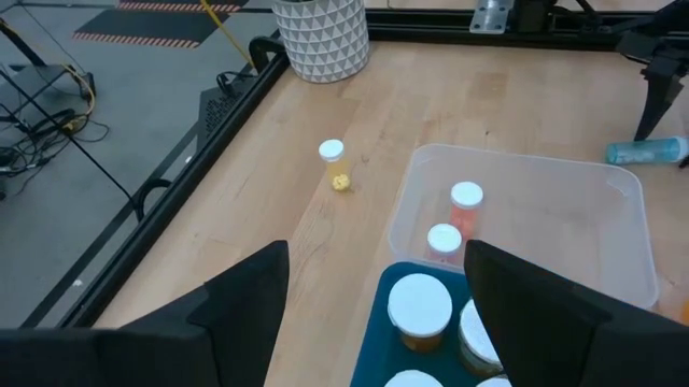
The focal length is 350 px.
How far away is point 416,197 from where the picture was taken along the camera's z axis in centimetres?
35.5

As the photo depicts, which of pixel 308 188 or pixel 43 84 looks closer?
pixel 308 188

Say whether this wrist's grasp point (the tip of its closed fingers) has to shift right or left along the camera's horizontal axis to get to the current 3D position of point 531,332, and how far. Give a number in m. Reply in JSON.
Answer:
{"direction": "right", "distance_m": 0.030}

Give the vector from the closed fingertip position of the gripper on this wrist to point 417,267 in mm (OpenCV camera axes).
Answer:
(43, 35, 156)

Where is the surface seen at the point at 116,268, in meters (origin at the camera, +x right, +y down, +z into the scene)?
(-0.248, 0.077, 0.372)

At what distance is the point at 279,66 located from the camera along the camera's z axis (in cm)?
56.7

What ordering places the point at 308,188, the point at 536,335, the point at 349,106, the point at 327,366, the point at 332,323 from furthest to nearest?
the point at 349,106, the point at 308,188, the point at 332,323, the point at 327,366, the point at 536,335

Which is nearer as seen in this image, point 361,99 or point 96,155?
point 361,99

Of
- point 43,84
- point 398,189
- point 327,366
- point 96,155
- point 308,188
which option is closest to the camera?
point 327,366

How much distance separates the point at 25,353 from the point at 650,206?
44.0 centimetres

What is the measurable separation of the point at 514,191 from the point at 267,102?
14.65 inches

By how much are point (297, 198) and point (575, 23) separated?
0.466m

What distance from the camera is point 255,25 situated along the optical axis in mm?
2555

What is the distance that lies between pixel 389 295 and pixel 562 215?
0.206 meters

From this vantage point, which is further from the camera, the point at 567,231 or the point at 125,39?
the point at 125,39

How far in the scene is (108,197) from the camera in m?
1.732

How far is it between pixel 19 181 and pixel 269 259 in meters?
2.584

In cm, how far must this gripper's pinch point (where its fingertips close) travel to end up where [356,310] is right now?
22.8

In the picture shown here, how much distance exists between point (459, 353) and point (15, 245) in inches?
85.37

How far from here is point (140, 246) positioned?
39.1cm

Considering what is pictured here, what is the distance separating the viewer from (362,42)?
521 mm

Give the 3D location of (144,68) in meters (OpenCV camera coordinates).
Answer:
(-1.434, -0.911, 2.444)

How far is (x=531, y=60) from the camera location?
49.2cm

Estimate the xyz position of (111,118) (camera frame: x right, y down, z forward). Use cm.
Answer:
(-146.1, -48.3, 213.7)

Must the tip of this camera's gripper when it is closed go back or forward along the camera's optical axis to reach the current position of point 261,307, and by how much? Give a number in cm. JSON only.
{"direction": "back", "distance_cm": 2.8}

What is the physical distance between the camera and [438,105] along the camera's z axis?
1.534 ft

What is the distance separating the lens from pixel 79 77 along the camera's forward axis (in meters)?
2.364
